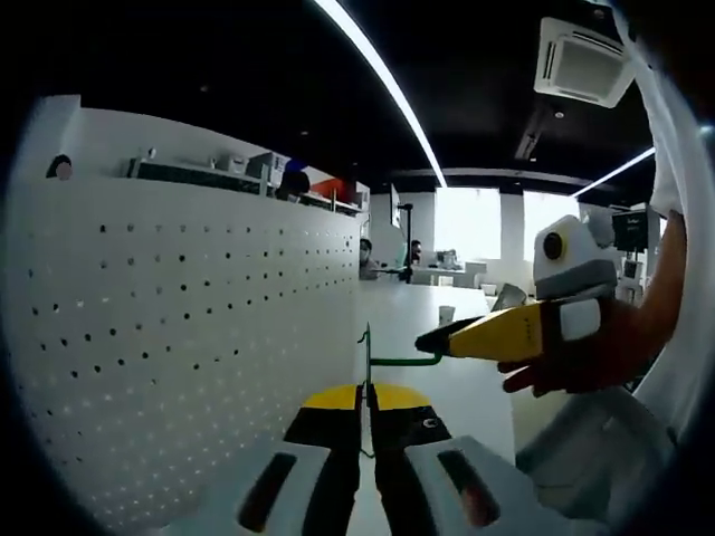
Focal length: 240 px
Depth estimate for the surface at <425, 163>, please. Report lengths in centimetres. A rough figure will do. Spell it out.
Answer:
four hundred fifty-eight centimetres
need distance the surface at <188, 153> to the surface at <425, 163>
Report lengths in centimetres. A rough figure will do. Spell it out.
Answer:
four hundred forty centimetres
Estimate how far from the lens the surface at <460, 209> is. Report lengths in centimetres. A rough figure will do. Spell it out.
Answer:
five hundred fourteen centimetres
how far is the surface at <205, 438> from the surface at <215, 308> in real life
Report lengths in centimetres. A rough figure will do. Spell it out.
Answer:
fifteen centimetres
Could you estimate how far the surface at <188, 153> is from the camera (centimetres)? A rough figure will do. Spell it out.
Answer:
one hundred ninety centimetres
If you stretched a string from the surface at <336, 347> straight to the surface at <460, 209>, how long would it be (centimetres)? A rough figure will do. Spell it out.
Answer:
five hundred fifty-five centimetres
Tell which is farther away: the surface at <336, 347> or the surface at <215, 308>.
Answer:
the surface at <336, 347>
